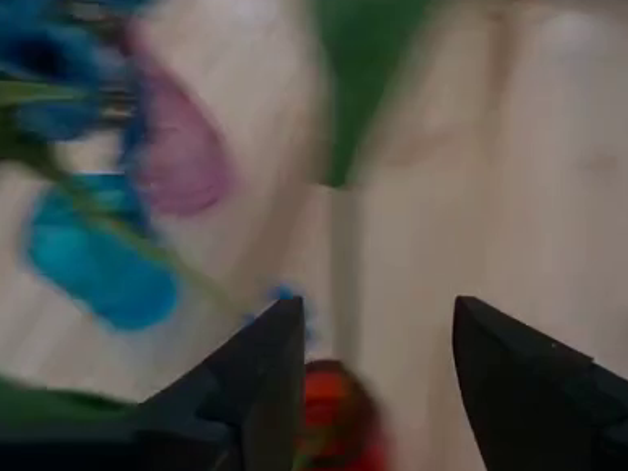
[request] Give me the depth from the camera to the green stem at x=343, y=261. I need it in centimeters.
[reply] 34.3 centimeters.
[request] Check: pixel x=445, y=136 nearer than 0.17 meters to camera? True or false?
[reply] False.
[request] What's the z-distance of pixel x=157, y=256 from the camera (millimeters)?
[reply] 316 millimeters.
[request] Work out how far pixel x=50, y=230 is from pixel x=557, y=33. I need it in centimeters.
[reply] 43.5 centimeters.
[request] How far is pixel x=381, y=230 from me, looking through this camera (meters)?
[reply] 0.354 meters.
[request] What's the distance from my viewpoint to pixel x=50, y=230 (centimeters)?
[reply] 27.5 centimeters.
